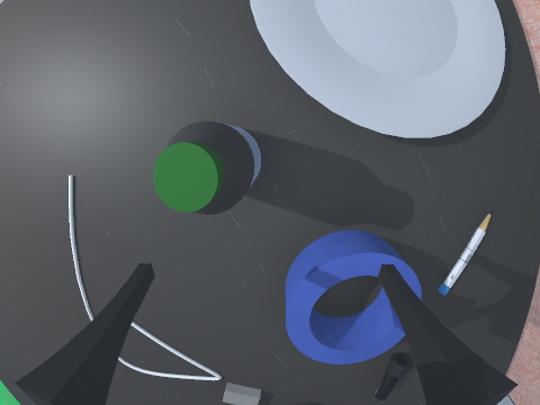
1. Need depth of the bolt at x=394, y=374 from the camera. Give it in inches. A rough figure will do.
9
2. Which of the pencil at x=465, y=257 or the plate at x=390, y=59 is the shorter distance from the camera?
plate
3. How much larger is the depth of the point at x=178, y=25 than that of the bottle at x=203, y=170? Give it in inches. A rough figure will do.
3
4. From this vantage point, how far off is the point at x=136, y=125? Give it in inches. A rough figure will do.
8
5. camera to the block at x=241, y=395 distance pls
Give it in inches. A rough figure will do.
10
